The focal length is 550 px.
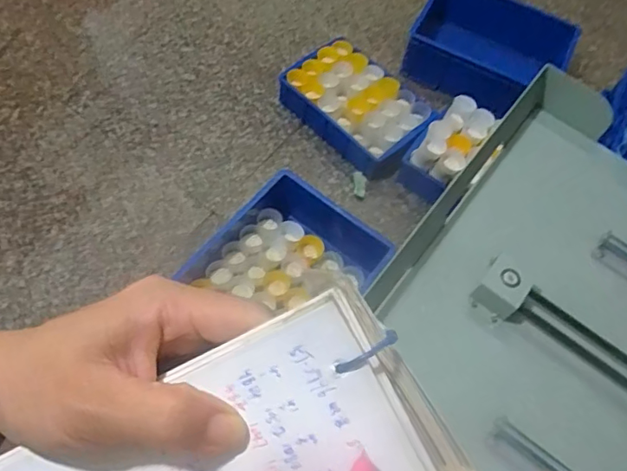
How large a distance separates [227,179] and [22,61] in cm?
68.4

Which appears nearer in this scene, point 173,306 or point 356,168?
point 173,306

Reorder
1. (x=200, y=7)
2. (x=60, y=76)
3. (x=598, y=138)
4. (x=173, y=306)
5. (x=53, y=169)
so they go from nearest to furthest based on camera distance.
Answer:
(x=173, y=306) < (x=598, y=138) < (x=53, y=169) < (x=60, y=76) < (x=200, y=7)

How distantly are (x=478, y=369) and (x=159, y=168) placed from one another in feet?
3.36

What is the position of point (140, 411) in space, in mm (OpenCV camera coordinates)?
(-59, 60, 189)

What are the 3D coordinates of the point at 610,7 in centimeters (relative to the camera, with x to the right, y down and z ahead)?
(98.9, -75.8, 183.8)

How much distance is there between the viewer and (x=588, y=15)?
6.020 feet

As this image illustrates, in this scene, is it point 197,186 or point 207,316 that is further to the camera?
point 197,186

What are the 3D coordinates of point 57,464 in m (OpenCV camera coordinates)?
(-0.100, 0.090, 0.216)

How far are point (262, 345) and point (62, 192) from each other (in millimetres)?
1380

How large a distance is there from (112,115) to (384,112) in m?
0.74

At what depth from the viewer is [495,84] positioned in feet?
5.34

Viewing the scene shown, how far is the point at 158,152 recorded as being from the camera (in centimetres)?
148.6

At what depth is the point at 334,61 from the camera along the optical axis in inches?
61.62

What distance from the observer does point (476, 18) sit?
154.1 cm

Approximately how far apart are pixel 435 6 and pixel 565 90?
694 millimetres

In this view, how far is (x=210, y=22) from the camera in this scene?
169.4 centimetres

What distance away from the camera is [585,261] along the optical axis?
852 millimetres

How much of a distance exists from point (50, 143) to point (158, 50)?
0.42 m

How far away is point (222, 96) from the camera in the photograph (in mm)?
1612

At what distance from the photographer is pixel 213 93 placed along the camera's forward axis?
160.8 centimetres

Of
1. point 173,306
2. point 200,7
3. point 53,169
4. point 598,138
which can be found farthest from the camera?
point 200,7

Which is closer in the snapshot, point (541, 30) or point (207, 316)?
point (207, 316)
